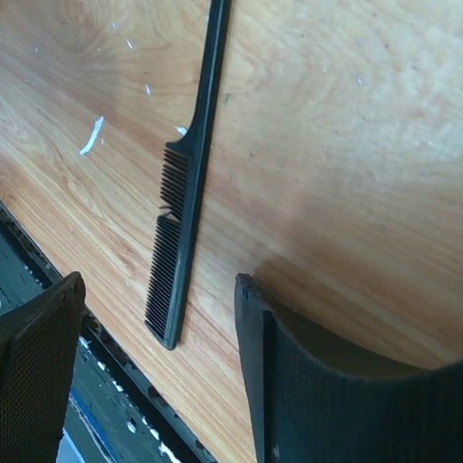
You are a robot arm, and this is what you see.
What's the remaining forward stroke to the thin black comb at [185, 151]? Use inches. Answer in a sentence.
Along the tool axis, the thin black comb at [185, 151] sits beyond the tool tip by 1.7 in.
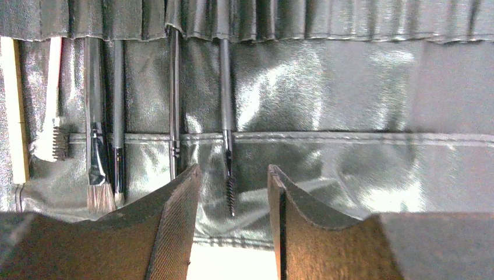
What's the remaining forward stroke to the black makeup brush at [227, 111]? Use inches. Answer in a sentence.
Along the tool axis, the black makeup brush at [227, 111] sits beyond the tool tip by 1.4 in.
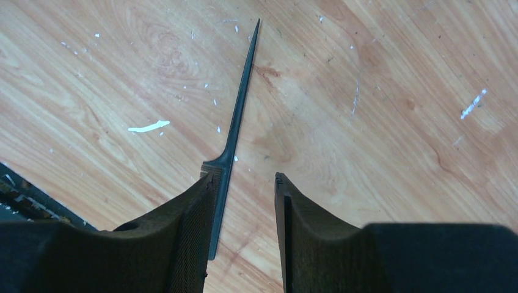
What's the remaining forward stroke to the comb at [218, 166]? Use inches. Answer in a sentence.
Along the tool axis, the comb at [218, 166] sits beyond the tool tip by 1.7 in.
